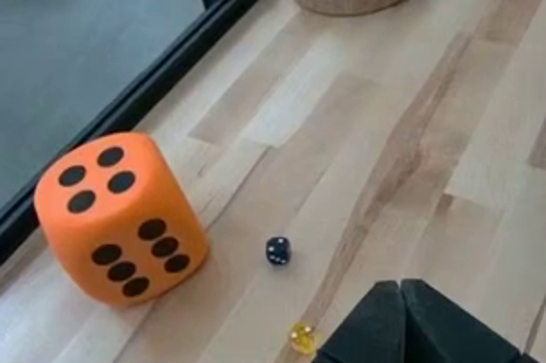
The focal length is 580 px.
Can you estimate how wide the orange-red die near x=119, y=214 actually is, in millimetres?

About 79 mm, judging by the image.

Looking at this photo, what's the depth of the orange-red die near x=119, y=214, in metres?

Depth: 0.330 m.

